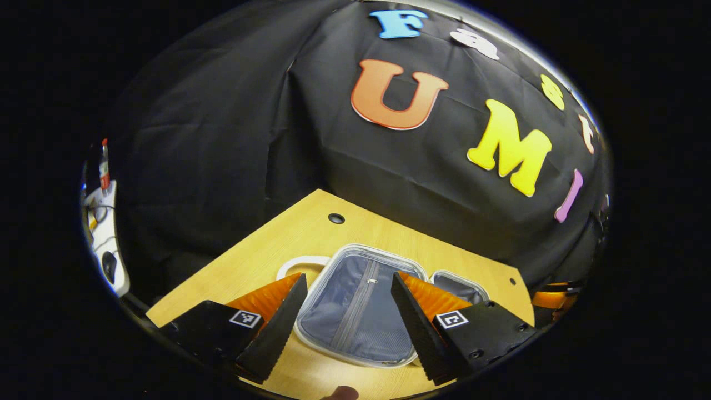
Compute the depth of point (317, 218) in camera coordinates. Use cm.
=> Approximately 48.5 centimeters.
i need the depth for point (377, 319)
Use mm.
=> Approximately 215 millimeters.
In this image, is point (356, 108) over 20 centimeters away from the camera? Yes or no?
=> Yes.
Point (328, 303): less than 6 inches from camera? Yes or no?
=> No.
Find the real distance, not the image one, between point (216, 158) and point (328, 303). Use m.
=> Approximately 0.578 meters.
